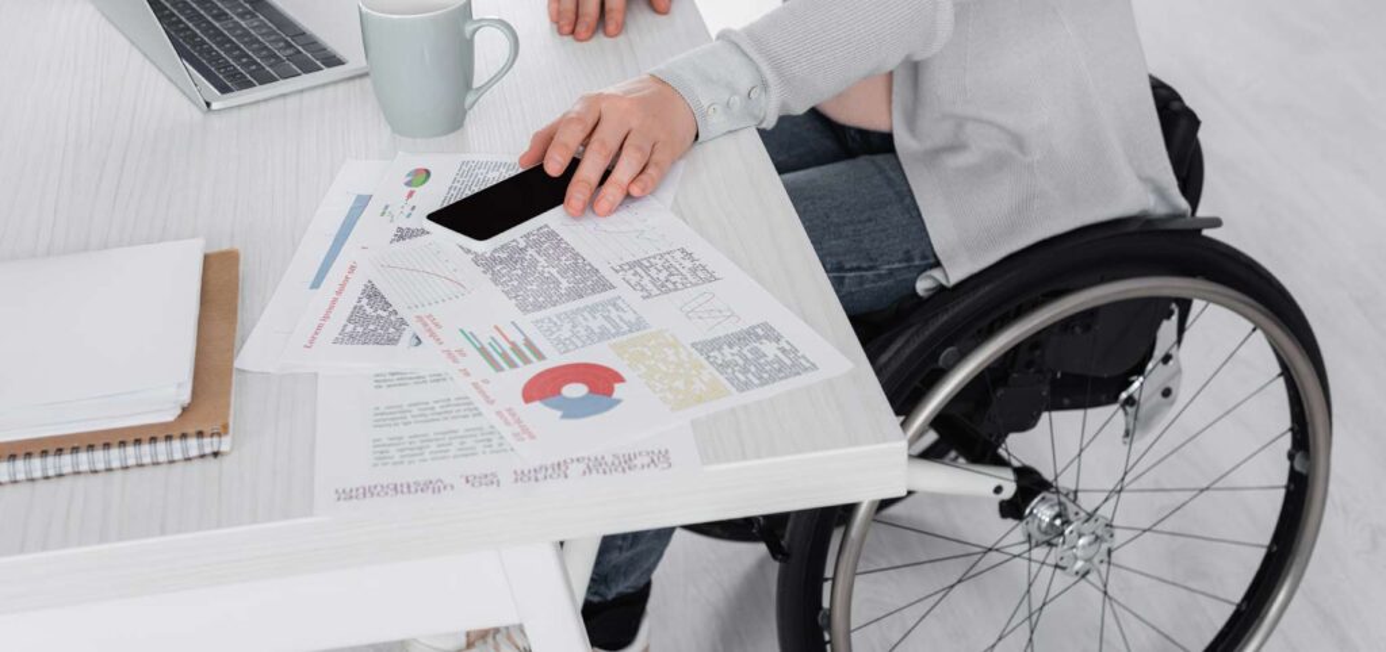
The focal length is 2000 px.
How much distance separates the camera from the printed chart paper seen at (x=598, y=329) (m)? The printed chart paper seen at (x=598, y=329) is at a depth of 1.134 m.
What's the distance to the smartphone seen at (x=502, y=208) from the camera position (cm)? Measured from the camera, the smartphone seen at (x=502, y=208) is 123.6 cm away.
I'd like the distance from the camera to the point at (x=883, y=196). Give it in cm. From where the picture was taken, the point at (x=883, y=196) is about 151.2 cm away.
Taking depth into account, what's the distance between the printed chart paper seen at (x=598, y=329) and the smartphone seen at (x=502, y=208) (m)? The distance separating the printed chart paper seen at (x=598, y=329) and the smartphone seen at (x=502, y=208) is roughly 0.142 m.
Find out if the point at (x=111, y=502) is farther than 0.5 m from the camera yes
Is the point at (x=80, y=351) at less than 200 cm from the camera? yes
